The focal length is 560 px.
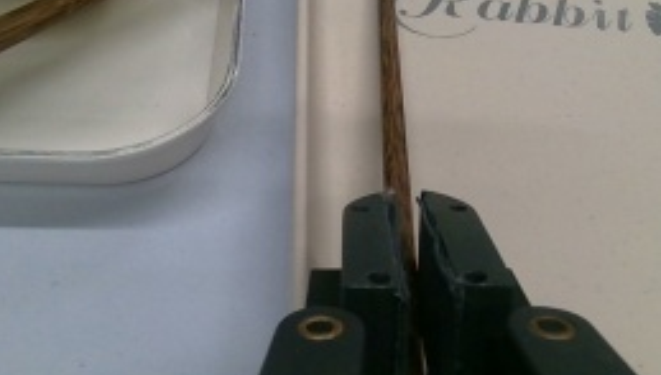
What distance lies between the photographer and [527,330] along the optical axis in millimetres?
69

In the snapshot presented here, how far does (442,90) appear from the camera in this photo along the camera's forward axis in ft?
0.519

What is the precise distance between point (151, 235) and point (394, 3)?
103mm

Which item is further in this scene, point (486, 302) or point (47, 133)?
point (47, 133)

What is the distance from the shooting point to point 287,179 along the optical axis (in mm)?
137

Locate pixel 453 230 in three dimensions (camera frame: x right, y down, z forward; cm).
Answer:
(2.0, 0.7, 8.8)

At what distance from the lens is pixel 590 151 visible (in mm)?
150

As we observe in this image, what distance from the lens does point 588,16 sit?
0.189 metres

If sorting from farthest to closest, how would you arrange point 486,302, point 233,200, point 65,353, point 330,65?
1. point 330,65
2. point 233,200
3. point 65,353
4. point 486,302

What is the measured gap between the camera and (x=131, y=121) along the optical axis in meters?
0.140

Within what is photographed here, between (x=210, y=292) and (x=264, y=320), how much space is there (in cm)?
1.3

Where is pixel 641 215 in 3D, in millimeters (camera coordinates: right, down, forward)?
(79, 7, 138)

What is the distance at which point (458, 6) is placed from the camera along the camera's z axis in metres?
0.184

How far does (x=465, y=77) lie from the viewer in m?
0.163

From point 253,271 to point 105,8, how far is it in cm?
9.7

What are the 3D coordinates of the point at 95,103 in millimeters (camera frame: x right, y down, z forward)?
(-59, -21, 143)

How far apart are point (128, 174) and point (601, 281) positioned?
11.0 cm

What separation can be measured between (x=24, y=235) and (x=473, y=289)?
98 millimetres

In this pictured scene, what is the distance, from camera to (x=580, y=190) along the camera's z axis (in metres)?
0.141

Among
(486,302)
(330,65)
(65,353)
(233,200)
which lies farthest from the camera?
(330,65)

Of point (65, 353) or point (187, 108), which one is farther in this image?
point (187, 108)

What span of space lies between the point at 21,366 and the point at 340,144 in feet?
0.276

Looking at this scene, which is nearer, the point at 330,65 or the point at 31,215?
the point at 31,215
